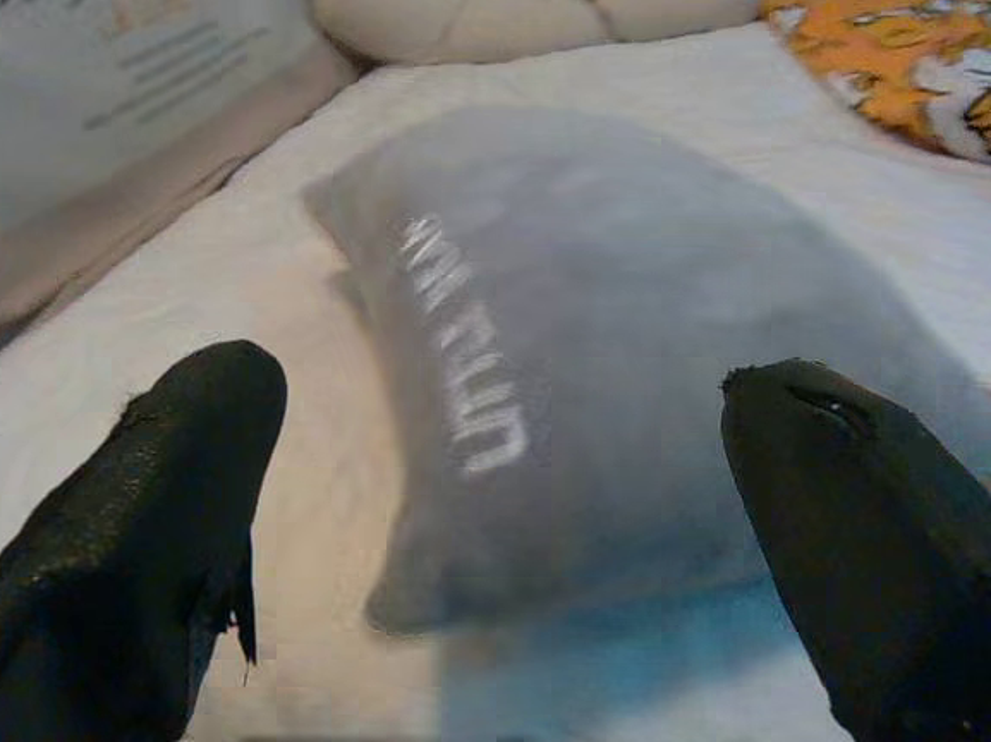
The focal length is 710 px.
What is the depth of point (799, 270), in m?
0.289
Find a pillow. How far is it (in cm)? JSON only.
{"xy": [565, 273], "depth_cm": 29.1}
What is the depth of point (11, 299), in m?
0.658
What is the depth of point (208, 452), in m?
0.076
